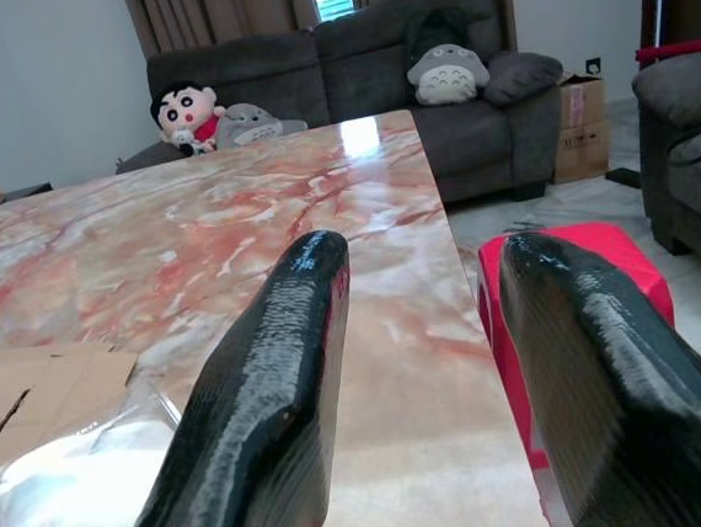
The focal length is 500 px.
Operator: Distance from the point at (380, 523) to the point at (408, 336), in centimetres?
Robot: 12 centimetres
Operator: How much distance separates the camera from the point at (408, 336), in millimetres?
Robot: 310 millimetres
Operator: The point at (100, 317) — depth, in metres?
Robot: 0.43 metres
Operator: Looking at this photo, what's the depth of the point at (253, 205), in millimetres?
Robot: 604 millimetres
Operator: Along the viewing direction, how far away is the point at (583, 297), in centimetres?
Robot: 7 centimetres
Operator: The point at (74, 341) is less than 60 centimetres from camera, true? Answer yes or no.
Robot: yes
